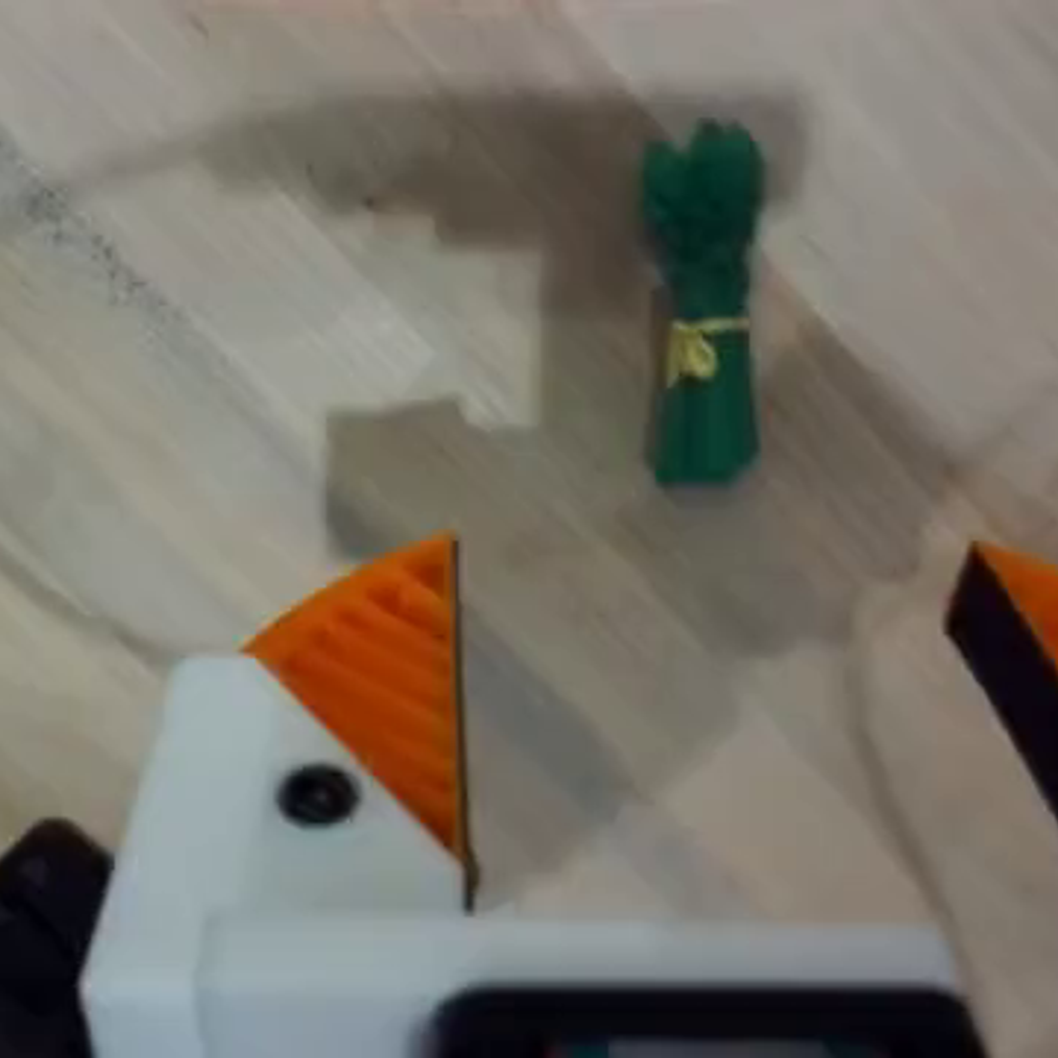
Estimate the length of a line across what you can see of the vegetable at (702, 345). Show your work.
Physical size ≈ 10.1 cm
Opposite edges: (702, 121), (702, 486)
Size in the image = 486 - 121 = 365 px
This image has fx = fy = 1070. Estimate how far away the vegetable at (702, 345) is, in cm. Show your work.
Distance from the camera = focal length × physical size / size in the image = 1070 × 10.1 / 365 = 29.6 cm
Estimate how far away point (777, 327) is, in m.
0.323
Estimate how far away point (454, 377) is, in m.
0.328
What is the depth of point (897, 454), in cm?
33.2
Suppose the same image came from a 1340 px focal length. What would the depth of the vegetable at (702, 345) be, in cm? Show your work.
Distance from the camera = focal length × physical size / size in the image = 1340 × 10.1 / 365 = 37.1 cm
